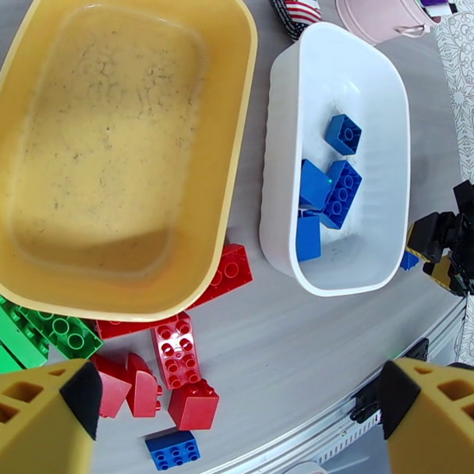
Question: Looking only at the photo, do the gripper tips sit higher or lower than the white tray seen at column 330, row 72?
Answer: In the photo, the gripper tips appear lower than the white tray seen at column 330, row 72.

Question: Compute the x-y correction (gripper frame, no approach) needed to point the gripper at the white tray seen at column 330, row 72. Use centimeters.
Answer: The alignment correction needed for the white tray seen at column 330, row 72 in the gripper frame is 11.2 centimeters to the right and 9.0 centimeters up.

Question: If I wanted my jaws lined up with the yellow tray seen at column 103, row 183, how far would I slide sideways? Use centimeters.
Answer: I'd say 9.6 centimeters to the left.

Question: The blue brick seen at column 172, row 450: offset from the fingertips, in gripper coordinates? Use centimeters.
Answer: In the end effector's own frame, reaching the blue brick seen at column 172, row 450 takes a move of 5.6 centimeters to the left, 21.9 centimeters down and 7.1 centimeters forward.

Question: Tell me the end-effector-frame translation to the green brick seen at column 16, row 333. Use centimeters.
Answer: You'd move 14.8 centimeters to the left, 6.2 centimeters down and 6.9 centimeters forward.

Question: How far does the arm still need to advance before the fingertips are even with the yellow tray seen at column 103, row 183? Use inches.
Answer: 6.4 inches in the pointing direction.

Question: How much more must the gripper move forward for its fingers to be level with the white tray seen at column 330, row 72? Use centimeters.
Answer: Close to 30.7 centimeters.

